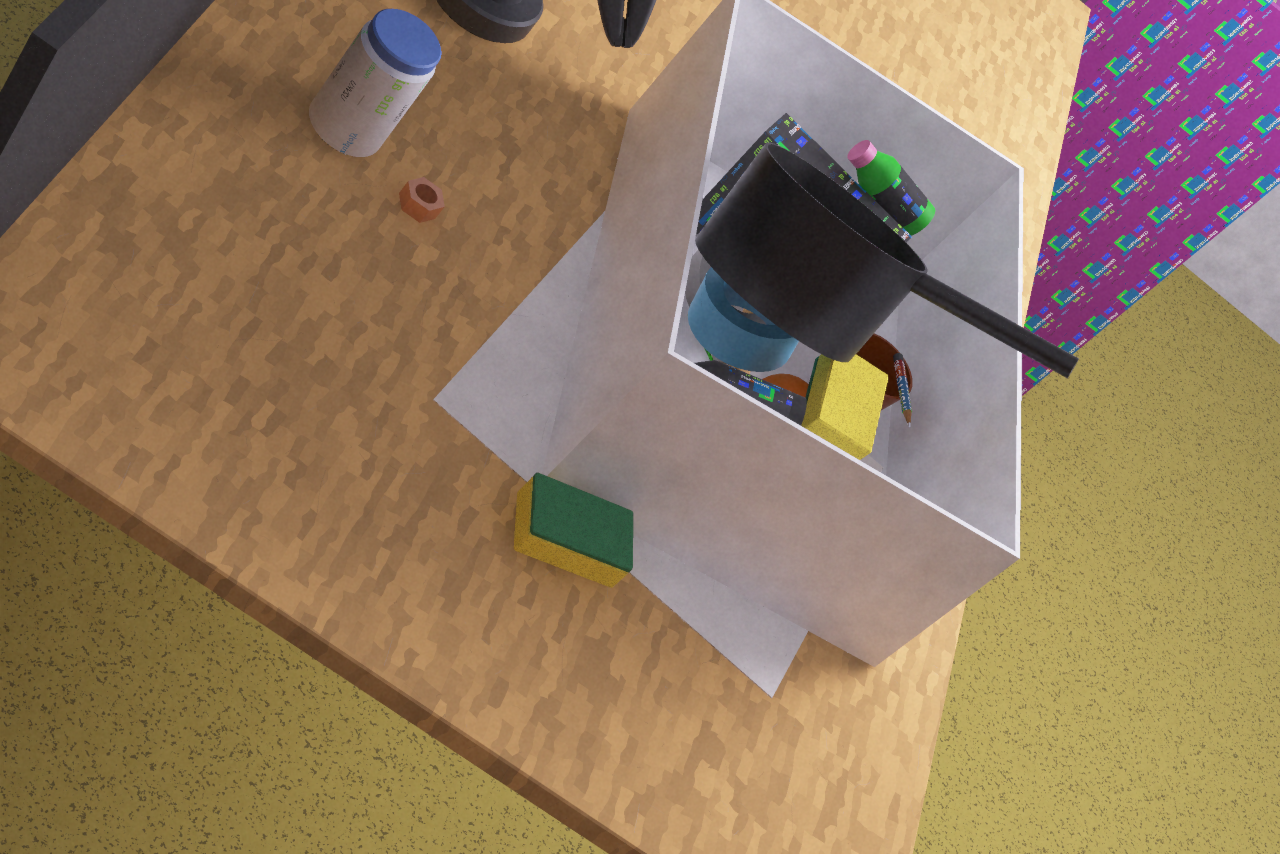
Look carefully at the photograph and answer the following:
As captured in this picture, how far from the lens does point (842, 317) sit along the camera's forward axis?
1.908 meters

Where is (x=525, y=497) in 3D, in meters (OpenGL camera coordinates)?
(-0.106, -0.065, -1.872)

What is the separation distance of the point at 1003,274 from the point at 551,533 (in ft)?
2.173

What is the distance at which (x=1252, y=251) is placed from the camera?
15.997 ft

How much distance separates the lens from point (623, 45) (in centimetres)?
199.7

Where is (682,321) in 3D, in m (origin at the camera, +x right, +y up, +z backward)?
(0.046, 0.113, -2.173)

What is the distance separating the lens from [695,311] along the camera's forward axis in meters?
2.057

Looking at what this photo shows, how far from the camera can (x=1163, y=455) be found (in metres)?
4.410

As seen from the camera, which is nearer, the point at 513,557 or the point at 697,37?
the point at 513,557

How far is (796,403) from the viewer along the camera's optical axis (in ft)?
6.365

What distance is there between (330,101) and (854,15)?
39.63 inches

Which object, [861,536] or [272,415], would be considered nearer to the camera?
[272,415]

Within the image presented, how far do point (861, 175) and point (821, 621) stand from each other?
51.4 centimetres

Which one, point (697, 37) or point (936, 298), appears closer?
point (936, 298)

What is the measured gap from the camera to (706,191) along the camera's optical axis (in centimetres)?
233.1

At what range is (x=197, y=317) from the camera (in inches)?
70.76

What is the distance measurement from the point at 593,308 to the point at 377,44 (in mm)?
341
